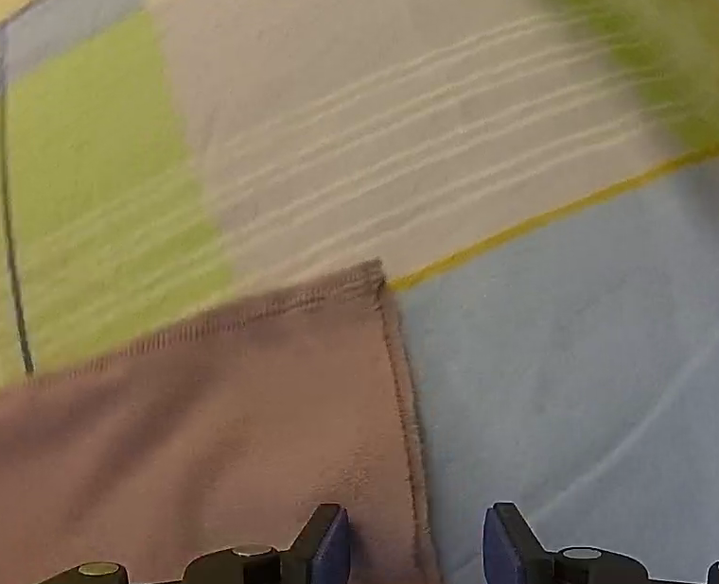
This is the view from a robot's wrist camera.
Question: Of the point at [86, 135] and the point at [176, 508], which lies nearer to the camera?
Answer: The point at [176, 508].

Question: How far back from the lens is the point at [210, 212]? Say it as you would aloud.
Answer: Twenty centimetres.

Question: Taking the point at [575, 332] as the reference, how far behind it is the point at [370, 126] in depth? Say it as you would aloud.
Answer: Three centimetres.

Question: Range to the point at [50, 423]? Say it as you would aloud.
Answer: Eighteen centimetres.

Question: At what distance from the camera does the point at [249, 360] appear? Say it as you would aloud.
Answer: Eighteen centimetres.

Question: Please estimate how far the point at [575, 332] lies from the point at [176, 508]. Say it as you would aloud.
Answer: Eleven centimetres.

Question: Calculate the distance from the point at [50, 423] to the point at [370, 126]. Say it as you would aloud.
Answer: Twelve centimetres.

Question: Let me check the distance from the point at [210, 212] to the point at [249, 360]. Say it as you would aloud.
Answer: Five centimetres.

